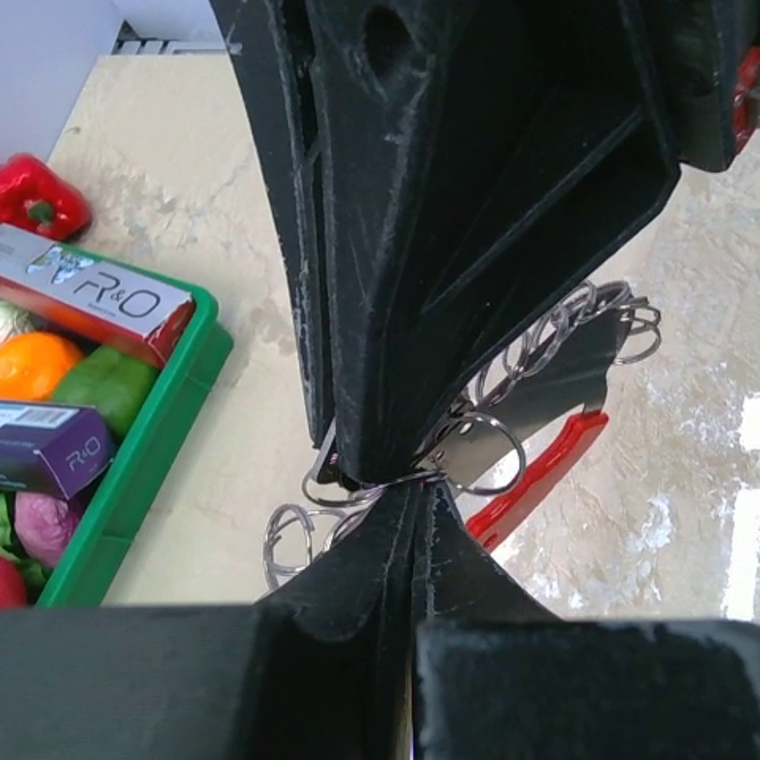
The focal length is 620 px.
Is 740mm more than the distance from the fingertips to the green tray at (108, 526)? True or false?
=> true
